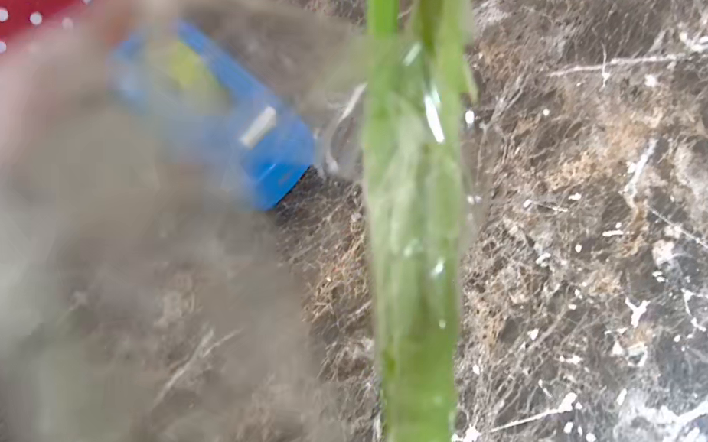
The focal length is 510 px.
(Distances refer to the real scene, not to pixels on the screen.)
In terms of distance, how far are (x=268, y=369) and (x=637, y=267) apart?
0.198 metres

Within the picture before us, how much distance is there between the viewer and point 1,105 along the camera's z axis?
33.3cm

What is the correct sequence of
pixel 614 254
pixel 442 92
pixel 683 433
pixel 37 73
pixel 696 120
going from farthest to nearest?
pixel 37 73 > pixel 696 120 > pixel 614 254 > pixel 683 433 > pixel 442 92

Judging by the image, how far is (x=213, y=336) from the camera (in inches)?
11.13

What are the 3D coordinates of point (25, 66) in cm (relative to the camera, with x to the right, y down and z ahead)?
(-19.0, -8.5, 33.1)

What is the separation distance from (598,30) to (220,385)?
1.001ft

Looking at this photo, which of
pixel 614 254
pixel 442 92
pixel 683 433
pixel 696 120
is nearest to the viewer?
pixel 442 92

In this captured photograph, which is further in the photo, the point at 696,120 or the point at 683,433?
the point at 696,120

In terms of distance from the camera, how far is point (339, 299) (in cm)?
27.8

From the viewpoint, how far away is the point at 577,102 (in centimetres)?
30.3

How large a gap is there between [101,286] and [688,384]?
1.026ft

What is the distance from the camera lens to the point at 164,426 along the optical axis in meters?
0.267

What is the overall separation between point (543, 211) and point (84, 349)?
25.8 cm

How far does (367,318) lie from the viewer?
0.270 meters

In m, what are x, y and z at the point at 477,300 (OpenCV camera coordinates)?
(0.066, 0.040, 0.263)

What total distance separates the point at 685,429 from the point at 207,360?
0.776ft

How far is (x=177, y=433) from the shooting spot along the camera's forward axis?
26.4 cm

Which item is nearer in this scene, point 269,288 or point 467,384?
point 467,384

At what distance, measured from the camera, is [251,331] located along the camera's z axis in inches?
11.01

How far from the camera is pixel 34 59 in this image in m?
0.332

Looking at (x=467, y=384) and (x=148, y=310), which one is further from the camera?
(x=148, y=310)

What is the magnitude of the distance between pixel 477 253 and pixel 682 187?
12.2 cm

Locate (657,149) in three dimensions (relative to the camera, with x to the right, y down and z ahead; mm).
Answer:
(177, -39, 280)
